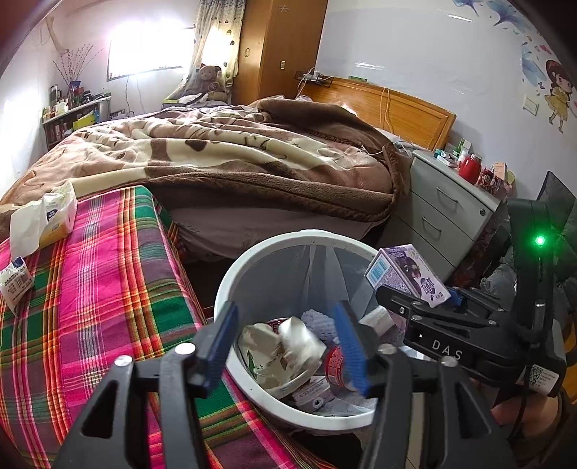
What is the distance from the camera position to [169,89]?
5.590 ft

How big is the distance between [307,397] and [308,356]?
0.193 feet

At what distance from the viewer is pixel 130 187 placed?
32.7 centimetres

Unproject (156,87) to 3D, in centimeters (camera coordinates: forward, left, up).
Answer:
(161.0, 138.1, 174.1)

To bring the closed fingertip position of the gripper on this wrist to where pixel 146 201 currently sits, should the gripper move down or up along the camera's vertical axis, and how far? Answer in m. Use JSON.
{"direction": "up", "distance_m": 0.113}

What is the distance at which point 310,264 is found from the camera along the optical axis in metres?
0.312

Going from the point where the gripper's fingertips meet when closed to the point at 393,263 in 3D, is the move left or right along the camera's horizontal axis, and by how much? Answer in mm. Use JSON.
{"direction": "right", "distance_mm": 92}

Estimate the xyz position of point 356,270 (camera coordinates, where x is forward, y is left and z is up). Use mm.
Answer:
(309, -102, -30)

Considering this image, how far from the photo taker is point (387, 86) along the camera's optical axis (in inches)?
42.63

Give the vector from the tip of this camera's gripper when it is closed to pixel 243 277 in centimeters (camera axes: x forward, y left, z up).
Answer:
(11.0, 4.6, 0.4)

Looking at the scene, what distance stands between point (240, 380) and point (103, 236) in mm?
264

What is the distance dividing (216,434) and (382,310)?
0.236 metres

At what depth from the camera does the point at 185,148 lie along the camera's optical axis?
582 mm

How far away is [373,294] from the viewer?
0.986 feet

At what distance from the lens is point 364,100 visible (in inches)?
46.62

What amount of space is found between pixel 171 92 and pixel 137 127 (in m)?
1.548

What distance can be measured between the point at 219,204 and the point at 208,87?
84.20 inches

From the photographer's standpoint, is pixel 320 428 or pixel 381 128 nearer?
pixel 320 428

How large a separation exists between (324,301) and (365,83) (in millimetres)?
1529

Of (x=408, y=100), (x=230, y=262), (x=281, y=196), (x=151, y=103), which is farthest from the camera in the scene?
(x=151, y=103)

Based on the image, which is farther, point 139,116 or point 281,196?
point 139,116

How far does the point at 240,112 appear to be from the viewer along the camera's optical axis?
106.2cm

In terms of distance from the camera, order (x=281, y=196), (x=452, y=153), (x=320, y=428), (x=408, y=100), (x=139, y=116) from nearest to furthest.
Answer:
(x=320, y=428) → (x=281, y=196) → (x=452, y=153) → (x=408, y=100) → (x=139, y=116)

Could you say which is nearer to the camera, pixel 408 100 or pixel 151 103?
pixel 408 100

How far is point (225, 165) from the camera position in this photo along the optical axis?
0.560 m

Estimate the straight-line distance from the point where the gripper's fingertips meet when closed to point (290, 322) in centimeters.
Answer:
13.8

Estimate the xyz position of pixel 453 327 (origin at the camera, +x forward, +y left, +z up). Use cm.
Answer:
(9.5, -9.7, -4.5)
